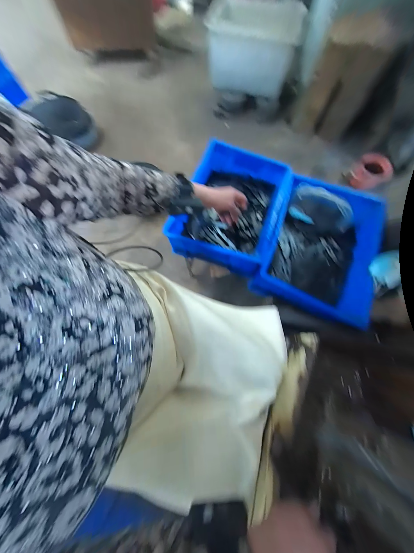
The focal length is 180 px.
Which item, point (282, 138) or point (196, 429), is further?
point (282, 138)

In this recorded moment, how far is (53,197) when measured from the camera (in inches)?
6.00

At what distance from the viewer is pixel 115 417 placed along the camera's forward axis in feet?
0.530

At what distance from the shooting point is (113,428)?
16.2 centimetres

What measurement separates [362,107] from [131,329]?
8.680 feet

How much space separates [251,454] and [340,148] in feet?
7.568

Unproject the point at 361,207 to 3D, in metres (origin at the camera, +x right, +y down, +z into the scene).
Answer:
(0.488, -0.218, 0.562)

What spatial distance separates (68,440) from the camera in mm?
143

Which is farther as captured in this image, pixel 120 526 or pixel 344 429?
pixel 344 429

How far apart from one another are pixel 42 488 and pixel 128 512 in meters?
0.191

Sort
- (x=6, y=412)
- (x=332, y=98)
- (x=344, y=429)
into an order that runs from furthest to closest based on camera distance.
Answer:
(x=332, y=98) > (x=344, y=429) > (x=6, y=412)

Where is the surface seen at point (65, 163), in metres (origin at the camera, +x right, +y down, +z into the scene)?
(-0.140, -0.112, 0.177)

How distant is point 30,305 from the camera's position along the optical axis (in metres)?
0.125

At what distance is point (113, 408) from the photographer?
0.162 metres

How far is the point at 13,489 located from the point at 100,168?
31.1 cm

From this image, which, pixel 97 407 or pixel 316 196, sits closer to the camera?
pixel 97 407

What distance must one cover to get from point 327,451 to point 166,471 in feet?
1.206

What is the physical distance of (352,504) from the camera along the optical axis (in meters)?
0.343

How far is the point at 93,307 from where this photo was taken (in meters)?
0.160

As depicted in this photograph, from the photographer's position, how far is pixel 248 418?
382 millimetres

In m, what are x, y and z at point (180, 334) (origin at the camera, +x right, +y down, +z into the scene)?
(-0.058, 0.128, 0.394)

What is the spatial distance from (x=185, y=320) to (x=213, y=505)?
264mm

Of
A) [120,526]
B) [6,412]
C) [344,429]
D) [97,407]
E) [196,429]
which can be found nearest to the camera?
[6,412]
